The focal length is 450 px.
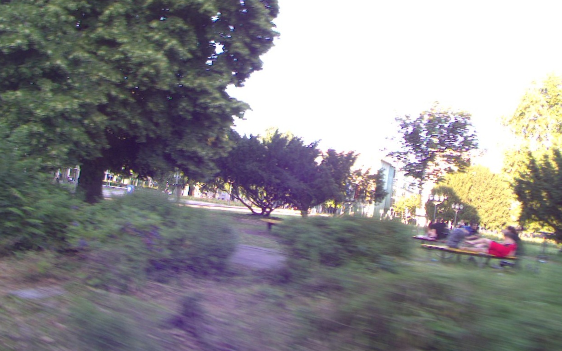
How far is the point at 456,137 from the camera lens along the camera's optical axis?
74.0 ft

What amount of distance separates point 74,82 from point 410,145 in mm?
18058

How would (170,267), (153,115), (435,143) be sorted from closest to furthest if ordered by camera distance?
1. (170,267)
2. (153,115)
3. (435,143)

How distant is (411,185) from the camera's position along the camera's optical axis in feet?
76.0

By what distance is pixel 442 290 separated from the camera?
401cm

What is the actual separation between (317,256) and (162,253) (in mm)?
2090

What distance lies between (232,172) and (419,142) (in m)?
9.88

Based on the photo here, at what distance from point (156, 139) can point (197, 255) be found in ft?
25.6

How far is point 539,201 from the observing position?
74.4ft

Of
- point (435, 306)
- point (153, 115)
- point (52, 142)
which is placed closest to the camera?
point (435, 306)

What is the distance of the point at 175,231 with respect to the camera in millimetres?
6669

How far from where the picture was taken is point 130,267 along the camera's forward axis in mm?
5190

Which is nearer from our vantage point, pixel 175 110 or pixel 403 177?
pixel 175 110

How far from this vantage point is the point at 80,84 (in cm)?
1047

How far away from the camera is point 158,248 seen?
6.33m

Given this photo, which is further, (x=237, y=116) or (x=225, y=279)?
(x=237, y=116)

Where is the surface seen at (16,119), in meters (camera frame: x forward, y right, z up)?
(9.33, -5.54, 1.12)

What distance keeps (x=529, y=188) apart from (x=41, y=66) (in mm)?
21909

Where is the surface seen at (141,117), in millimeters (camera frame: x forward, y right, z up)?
(12253, -3811, 1499)

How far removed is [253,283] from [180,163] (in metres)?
7.65

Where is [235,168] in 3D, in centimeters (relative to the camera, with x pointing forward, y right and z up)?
(2447, -248, 35)

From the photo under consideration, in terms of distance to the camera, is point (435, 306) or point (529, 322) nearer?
point (529, 322)

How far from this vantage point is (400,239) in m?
6.38
